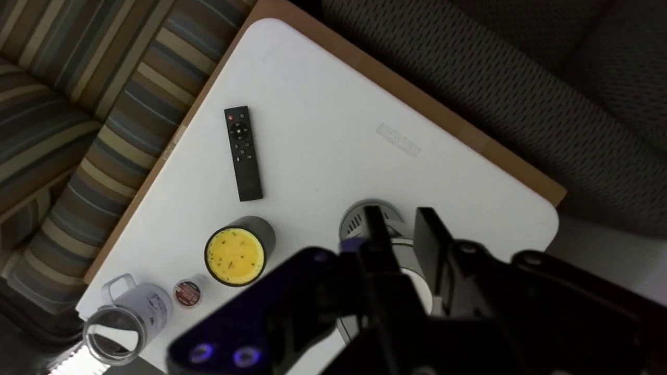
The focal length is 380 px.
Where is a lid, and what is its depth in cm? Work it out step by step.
Position in the image: (114, 331)
Opposite edges: (93, 314), (136, 357)
Span in the image = sqrt((136 - 93)**2 + (357 - 314)**2) = 61 px
Actual span ~ 8.7 cm
Depth = focal length * actual span / span in the image = 380 * 8.7 / 61 = 54.2 cm
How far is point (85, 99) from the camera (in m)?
0.88
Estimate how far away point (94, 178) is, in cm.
69.0
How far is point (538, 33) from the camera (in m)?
0.80
